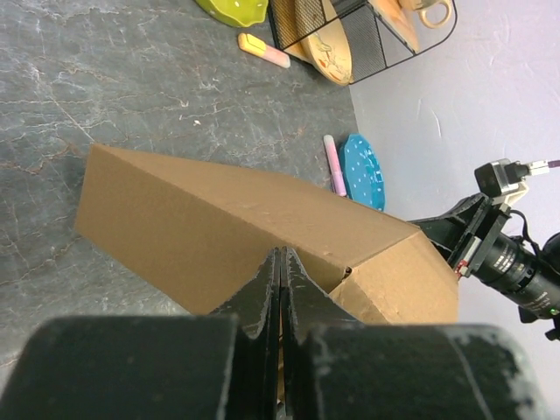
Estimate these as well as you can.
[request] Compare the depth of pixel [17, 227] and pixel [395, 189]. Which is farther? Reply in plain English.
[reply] The farther one is pixel [395, 189].
